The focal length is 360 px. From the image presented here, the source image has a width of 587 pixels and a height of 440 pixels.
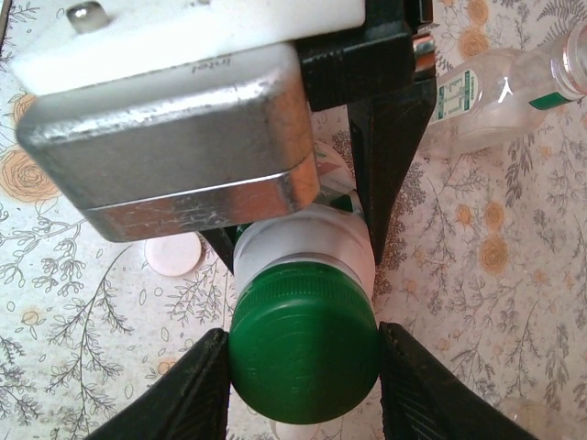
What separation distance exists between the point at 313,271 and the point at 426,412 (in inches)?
1.53

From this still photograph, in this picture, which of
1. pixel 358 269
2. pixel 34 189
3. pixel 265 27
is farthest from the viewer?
pixel 34 189

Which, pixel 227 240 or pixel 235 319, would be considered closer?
pixel 235 319

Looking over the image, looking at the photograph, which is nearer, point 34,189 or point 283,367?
point 283,367

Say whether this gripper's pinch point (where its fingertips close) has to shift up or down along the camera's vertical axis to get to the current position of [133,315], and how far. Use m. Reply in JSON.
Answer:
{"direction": "down", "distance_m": 0.034}

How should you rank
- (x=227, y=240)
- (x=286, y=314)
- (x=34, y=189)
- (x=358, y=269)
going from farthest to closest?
1. (x=34, y=189)
2. (x=227, y=240)
3. (x=358, y=269)
4. (x=286, y=314)

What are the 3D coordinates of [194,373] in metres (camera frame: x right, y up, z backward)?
(-0.020, -0.029, -0.070)

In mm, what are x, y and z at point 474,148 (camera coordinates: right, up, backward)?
(149, 63, -294)

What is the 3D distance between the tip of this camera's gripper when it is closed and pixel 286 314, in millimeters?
17

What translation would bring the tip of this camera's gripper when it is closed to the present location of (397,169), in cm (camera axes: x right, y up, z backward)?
(3.2, 5.0, -2.4)

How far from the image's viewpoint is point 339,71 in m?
0.051

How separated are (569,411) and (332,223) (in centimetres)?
44.2

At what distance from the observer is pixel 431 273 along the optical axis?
0.337 metres

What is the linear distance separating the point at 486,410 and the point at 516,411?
404 mm

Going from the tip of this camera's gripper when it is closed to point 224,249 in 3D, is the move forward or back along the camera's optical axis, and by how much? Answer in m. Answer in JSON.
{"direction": "forward", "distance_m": 0.046}

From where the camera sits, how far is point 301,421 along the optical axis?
0.093 meters

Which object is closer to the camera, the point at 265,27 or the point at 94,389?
the point at 265,27

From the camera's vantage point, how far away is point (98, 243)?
24.9 centimetres

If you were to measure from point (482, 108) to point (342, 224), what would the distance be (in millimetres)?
186

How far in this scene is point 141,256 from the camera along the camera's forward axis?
25.8 cm

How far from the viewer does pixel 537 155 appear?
1.271 ft

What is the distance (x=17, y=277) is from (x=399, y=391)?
257mm

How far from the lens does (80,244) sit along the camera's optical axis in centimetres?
24.5

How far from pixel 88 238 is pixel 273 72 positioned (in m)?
0.249

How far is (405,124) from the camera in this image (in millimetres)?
109

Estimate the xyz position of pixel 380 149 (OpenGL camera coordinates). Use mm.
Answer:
(27, 24, -115)

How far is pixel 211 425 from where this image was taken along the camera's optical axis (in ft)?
0.267
